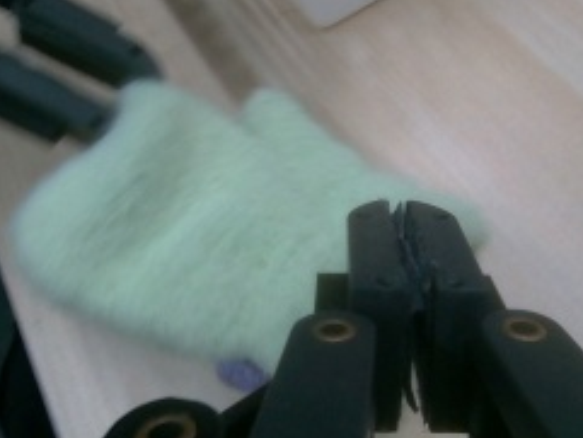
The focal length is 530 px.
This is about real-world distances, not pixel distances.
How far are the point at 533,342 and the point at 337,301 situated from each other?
0.091ft

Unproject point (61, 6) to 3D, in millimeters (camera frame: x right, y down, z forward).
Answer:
(-62, -58, 149)

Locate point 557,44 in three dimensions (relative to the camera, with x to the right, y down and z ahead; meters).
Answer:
(0.091, -0.060, 0.170)

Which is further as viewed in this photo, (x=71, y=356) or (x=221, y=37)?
(x=221, y=37)

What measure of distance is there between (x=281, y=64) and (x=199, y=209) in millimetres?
84

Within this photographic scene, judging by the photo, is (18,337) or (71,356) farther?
(18,337)

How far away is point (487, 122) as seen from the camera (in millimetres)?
165

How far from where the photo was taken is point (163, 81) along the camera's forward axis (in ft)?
0.497

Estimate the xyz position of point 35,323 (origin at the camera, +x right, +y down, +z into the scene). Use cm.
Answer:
(-8.1, 3.3, 17.7)

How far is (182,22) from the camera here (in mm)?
217

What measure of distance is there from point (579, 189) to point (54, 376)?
0.552 ft

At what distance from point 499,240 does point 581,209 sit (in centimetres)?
2.6

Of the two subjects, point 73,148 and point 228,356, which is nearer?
point 228,356

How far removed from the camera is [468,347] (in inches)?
2.78

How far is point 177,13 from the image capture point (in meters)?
0.220

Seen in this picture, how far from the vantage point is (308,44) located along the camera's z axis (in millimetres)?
196

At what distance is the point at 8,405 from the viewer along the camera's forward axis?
0.258 m

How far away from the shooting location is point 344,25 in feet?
0.644

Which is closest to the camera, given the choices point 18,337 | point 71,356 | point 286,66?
point 71,356

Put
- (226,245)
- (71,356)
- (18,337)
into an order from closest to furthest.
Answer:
(226,245) → (71,356) → (18,337)

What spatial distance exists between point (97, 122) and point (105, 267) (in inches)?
1.52

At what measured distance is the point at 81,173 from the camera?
14.4 cm

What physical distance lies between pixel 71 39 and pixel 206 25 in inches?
2.98
